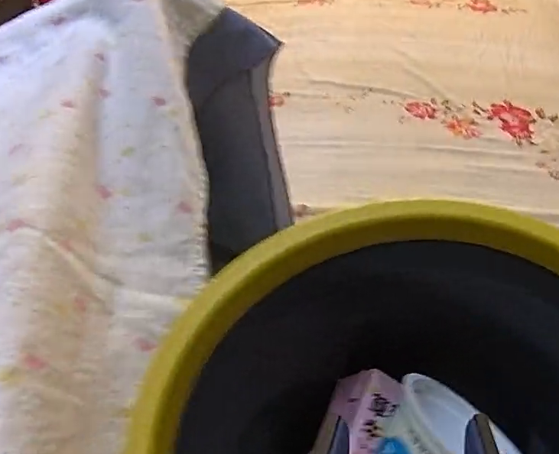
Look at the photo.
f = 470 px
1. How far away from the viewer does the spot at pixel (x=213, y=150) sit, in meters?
Somewhere near 0.432 meters.
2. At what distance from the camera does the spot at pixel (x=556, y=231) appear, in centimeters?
It's about 17.7 centimeters away.
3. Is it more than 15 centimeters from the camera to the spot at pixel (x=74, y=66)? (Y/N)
Y
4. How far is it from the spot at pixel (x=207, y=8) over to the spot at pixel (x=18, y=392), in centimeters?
~30.1 centimeters
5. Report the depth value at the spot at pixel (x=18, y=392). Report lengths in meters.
About 0.136 meters.
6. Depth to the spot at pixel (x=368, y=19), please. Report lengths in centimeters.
Looks like 137.8 centimeters.
